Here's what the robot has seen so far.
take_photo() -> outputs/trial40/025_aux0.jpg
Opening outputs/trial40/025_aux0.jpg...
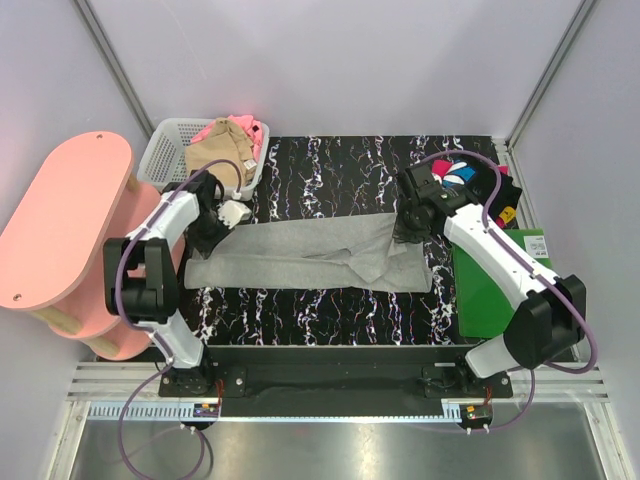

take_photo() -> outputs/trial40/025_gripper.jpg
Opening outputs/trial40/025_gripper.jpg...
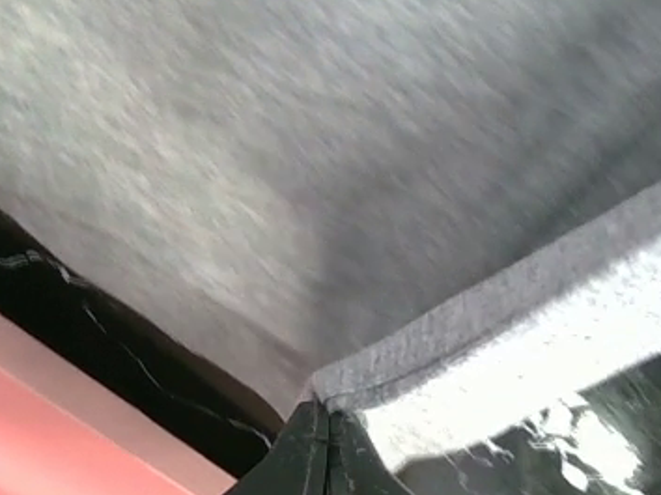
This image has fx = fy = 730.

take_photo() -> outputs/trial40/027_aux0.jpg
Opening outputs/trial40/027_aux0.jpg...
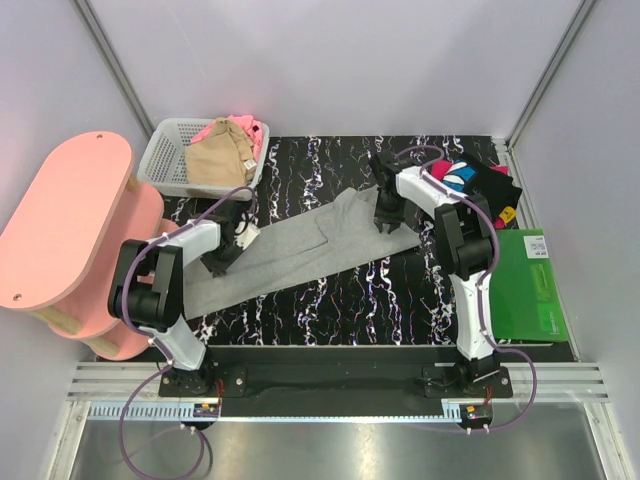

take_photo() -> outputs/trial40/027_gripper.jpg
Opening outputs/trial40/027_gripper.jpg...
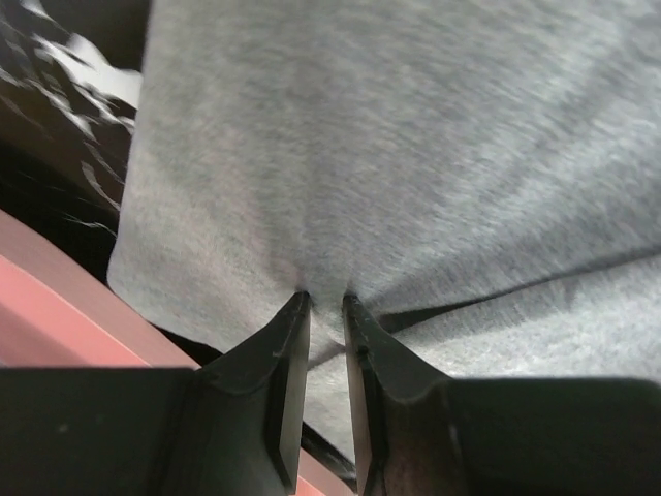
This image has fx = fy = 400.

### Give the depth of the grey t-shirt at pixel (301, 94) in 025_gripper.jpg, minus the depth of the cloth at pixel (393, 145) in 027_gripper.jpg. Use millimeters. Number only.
60

